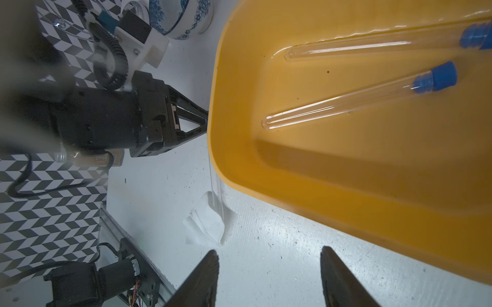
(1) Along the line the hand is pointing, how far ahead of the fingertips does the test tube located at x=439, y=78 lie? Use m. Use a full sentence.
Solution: The remaining forward travel before the fingers are even with the test tube located at x=439, y=78 is 0.073 meters.
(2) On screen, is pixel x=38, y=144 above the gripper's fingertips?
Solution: Yes.
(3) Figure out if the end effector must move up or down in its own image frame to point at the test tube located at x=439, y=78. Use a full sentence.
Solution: In this camera frame, the fingers aim at the test tube located at x=439, y=78 once they move up.
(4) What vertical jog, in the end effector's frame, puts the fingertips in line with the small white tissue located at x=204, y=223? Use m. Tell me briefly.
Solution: It's 0.118 meters down in the gripper's frame.
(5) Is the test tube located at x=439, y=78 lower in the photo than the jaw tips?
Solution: No.
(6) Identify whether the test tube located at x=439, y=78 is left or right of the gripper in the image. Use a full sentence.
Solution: The lateral correction needed for the test tube located at x=439, y=78 is to the right.
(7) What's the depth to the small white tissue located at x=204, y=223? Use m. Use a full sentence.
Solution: Seen from the camera, the small white tissue located at x=204, y=223 lies at a depth of 0.272 meters.
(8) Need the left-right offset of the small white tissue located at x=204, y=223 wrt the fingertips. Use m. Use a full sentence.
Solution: The side offset from the fingertips to the small white tissue located at x=204, y=223 works out to 0.086 meters left.
